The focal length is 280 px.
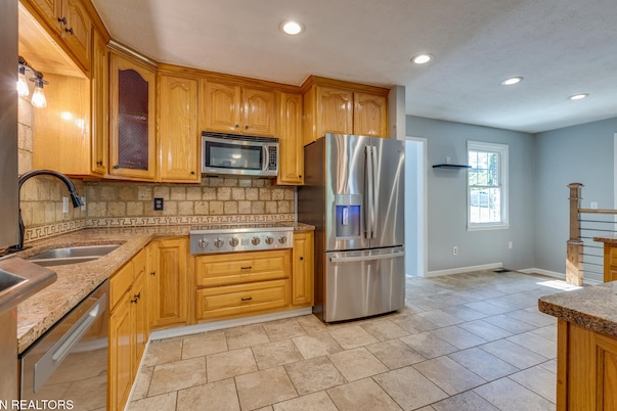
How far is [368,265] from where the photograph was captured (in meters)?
2.71

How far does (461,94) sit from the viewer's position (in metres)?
3.25

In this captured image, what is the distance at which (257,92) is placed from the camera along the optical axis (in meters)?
2.85

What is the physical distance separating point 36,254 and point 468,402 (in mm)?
2530

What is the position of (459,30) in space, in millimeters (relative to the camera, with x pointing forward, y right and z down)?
(1991, 1093, -1265)

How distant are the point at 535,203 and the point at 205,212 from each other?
5624 mm

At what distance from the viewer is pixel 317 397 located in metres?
1.65

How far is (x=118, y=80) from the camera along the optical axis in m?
2.17

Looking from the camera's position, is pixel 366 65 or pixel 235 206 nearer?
pixel 366 65

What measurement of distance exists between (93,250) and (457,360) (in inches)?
103

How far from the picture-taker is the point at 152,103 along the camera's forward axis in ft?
8.12

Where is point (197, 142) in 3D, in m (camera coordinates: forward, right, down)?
(2.64, -1.05, -0.60)

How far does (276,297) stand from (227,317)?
0.48 meters

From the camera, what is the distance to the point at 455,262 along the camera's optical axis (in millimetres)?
4414

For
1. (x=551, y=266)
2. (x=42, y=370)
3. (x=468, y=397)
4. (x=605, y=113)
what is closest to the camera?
(x=42, y=370)

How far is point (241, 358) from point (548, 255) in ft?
17.8

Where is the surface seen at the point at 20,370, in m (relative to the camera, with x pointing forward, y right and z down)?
(0.60, -0.62, 0.36)

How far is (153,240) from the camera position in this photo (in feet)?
7.44

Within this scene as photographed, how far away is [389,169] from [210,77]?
6.46 feet

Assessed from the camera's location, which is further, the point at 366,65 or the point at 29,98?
the point at 366,65

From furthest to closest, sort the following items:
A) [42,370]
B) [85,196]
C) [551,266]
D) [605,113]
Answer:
[551,266] > [605,113] > [85,196] > [42,370]

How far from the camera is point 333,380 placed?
1.80 metres
